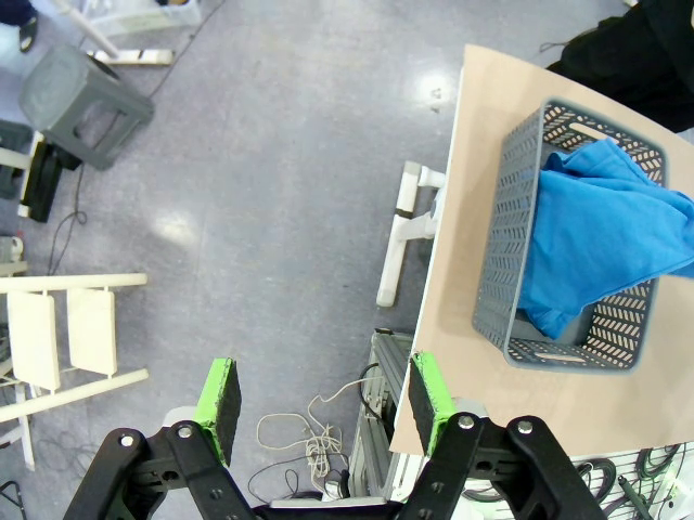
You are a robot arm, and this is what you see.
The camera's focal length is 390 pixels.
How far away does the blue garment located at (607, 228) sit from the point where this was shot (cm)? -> 29
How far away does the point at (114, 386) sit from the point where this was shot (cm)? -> 116
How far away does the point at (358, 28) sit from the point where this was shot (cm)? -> 132
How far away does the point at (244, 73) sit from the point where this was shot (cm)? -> 131
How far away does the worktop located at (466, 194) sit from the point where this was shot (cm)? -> 50
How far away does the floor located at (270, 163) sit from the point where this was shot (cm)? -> 133
